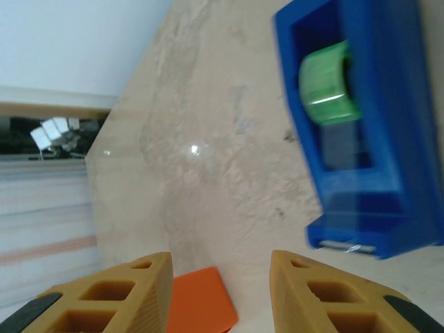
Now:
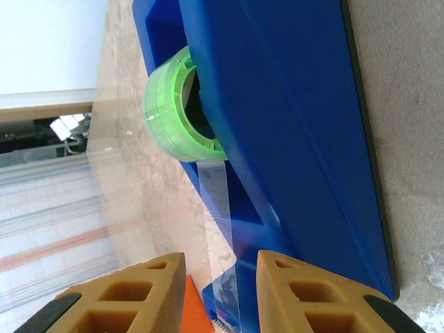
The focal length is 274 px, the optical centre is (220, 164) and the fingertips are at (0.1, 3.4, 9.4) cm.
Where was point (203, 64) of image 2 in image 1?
[363, 50]
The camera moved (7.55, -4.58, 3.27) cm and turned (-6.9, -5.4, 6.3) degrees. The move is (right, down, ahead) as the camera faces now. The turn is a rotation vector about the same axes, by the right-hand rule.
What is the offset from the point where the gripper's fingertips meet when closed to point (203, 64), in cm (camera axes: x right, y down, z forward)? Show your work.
Match in image 1: (363, 50)
Lens distortion: small
With the camera's turn undone = (363, 50) rotated by (6.9, 5.4, -6.3) degrees = (391, -18)
Disparity in x = 391 − 203 = 188 px
Pixels from centre = 391 − 220 = 171 px
Depth = (focal length × move right − pixels from centre × move ahead) ÷ disparity = (274 × 7.55 − 171 × 3.27) ÷ 188 = (2068.7 − 559.17) ÷ 188 = 1509.53 ÷ 188 = 8.0 cm
Right of the camera = (x − centre x) × depth ÷ focal length = (203 − 220) × 8.0 ÷ 274 = -0.5 cm
Down from the camera = (y − centre y) × depth ÷ focal length = (64 − 164) × 8.0 ÷ 274 = -2.9 cm
Offset = (right, down, depth) − fingertips = (-0.5, -2.9, 8.0) − (0.1, 3.4, 9.4) = (-0.6, -6.3, -1.4) cm
Would the fingertips close on that exact spot? no
